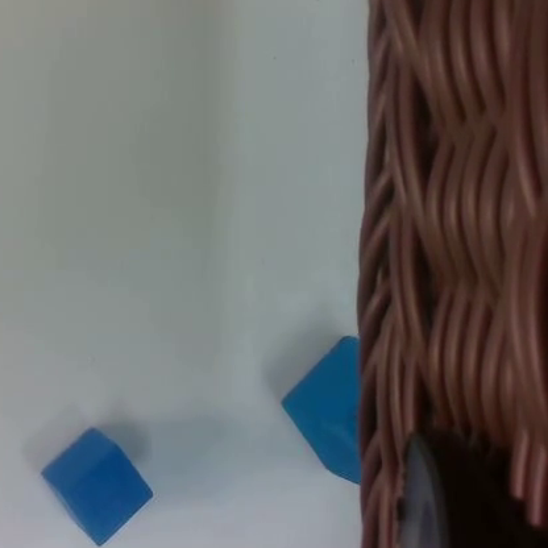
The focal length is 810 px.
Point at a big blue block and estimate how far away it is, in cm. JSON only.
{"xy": [322, 403], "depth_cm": 38.1}
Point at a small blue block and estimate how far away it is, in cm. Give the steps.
Pixel: (94, 478)
Endpoints: (66, 449), (128, 519)
Apparent size = √((128 - 66)² + (519 - 449)²) = 94 px
Actual size ≈ 3.8 cm
Distance = focal length × actual size / apparent size = 810 × 3.8 / 94 = 32.7 cm
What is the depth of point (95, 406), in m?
0.348
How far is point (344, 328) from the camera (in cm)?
40.5
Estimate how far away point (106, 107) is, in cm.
34.4
